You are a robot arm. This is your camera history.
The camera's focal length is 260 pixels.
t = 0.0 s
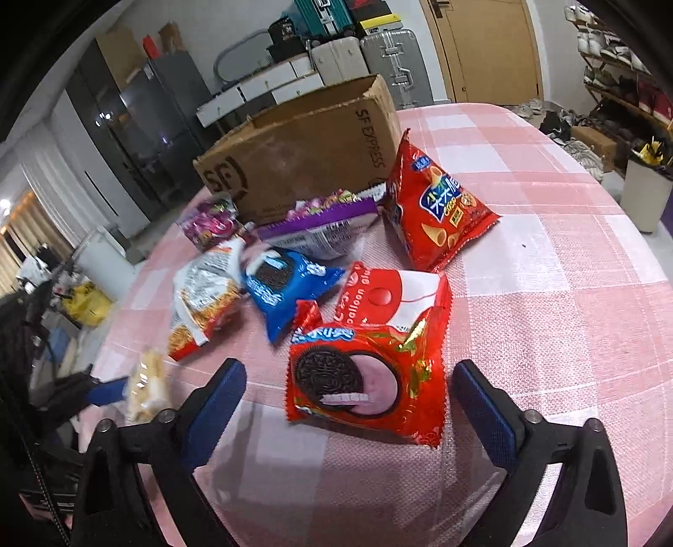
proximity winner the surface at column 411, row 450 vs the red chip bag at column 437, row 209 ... surface at column 411, row 450
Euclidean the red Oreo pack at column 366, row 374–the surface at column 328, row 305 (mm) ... 92
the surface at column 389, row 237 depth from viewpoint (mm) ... 221
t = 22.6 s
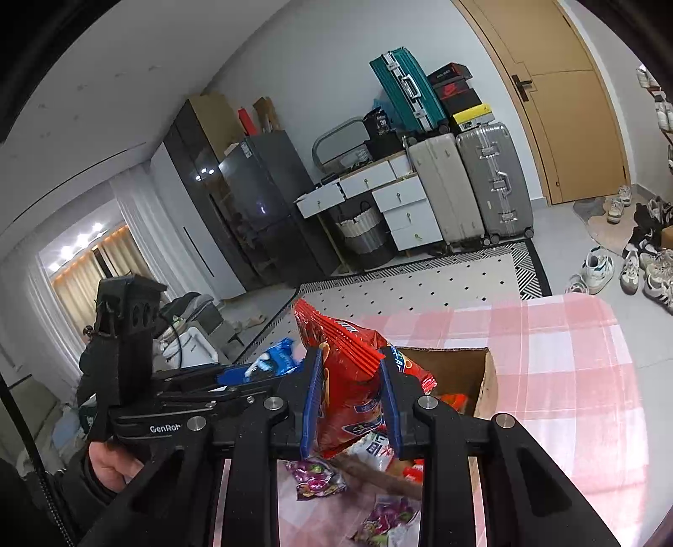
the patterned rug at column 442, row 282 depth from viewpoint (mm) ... 1728
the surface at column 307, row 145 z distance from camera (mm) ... 2525
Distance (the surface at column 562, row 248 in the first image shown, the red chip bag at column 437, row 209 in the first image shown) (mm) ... 113
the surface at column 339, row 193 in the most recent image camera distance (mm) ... 2217
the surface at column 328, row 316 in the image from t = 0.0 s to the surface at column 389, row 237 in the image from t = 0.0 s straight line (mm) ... 89
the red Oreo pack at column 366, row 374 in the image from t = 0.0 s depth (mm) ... 106
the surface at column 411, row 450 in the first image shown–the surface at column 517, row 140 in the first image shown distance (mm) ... 406
